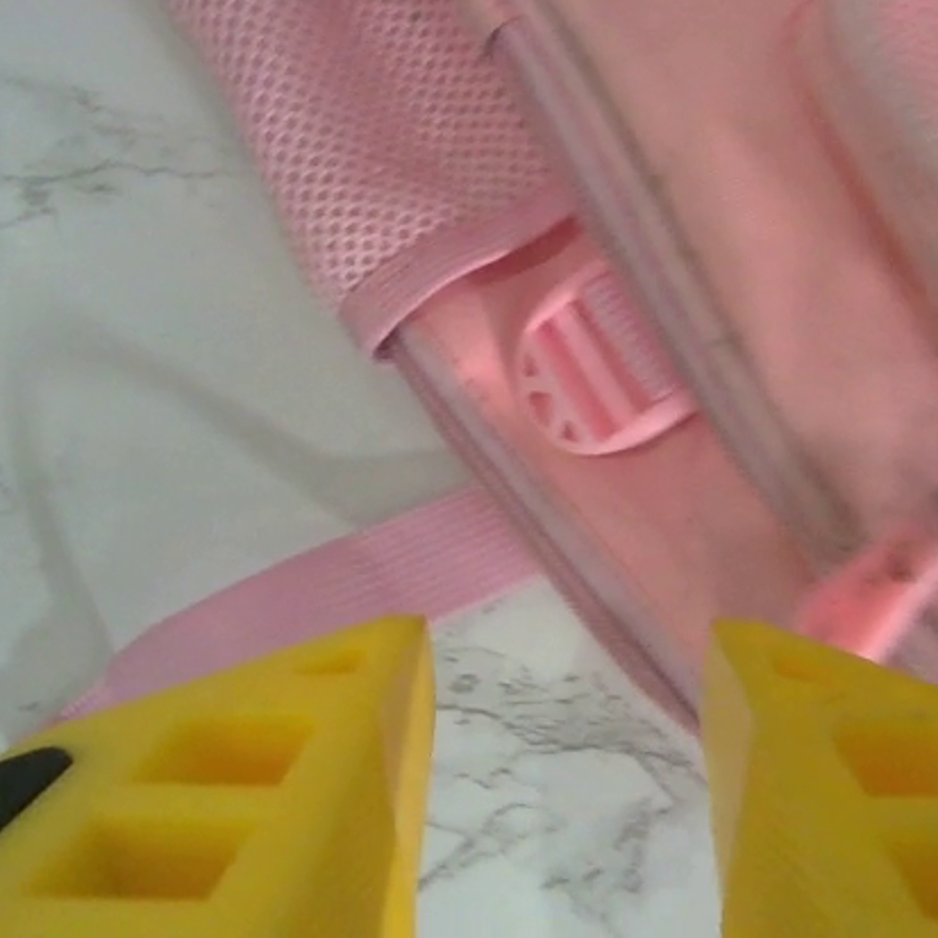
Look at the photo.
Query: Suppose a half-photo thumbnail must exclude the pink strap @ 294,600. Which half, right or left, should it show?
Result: right
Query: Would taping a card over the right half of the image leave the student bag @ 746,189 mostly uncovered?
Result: no
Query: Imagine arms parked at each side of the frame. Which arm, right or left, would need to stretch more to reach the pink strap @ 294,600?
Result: right
